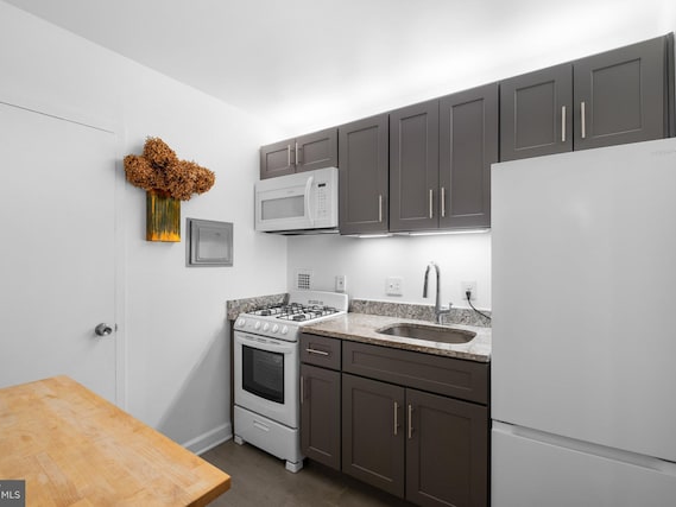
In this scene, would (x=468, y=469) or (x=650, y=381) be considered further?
(x=468, y=469)

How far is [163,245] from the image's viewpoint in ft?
7.15

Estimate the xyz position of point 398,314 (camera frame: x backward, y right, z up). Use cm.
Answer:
(-246, 42, -43)

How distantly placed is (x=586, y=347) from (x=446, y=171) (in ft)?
3.61

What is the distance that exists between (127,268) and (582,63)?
8.43 ft

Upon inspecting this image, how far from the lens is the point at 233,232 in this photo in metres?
2.62

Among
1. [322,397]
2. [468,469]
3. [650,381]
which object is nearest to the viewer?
[650,381]

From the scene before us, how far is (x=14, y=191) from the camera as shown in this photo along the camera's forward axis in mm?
1542

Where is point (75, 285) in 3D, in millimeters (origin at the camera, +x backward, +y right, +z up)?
(-1751, -1368, -167)

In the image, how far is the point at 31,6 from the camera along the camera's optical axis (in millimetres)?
1546

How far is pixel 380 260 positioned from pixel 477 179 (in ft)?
3.10

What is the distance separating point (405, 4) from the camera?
162 centimetres

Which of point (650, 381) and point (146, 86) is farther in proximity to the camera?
point (146, 86)

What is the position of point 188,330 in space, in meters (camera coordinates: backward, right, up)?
(-2.32, -1.02, -0.52)

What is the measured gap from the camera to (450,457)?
5.41 ft

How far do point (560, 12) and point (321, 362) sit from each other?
216cm

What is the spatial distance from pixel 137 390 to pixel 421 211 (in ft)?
6.57

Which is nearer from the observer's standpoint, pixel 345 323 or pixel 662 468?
pixel 662 468

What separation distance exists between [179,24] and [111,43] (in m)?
0.47

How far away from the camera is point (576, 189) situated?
1361mm

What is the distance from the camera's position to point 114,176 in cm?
192

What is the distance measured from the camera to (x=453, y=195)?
1.98 m

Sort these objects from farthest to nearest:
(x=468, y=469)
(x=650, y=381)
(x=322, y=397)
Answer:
1. (x=322, y=397)
2. (x=468, y=469)
3. (x=650, y=381)
